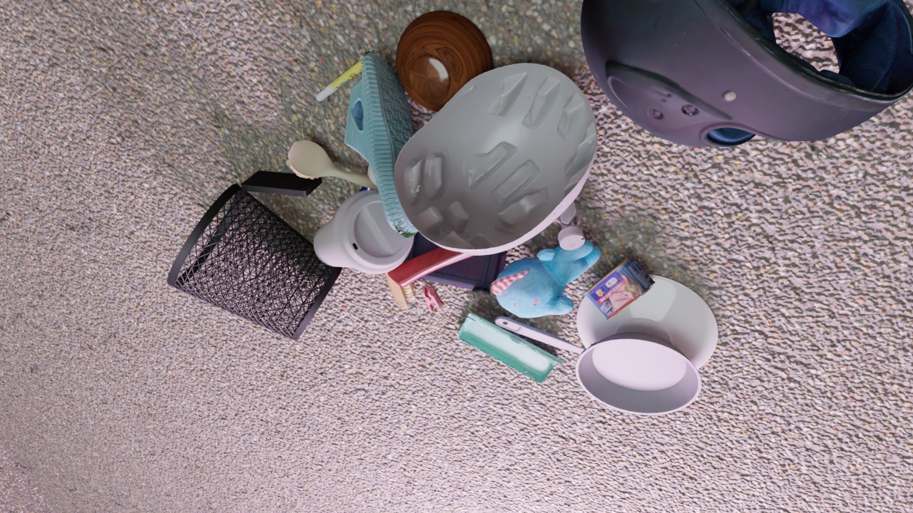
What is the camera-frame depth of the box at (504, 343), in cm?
119.2
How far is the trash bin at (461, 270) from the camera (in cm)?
109.0
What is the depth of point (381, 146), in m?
0.928
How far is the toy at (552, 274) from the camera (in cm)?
103.2
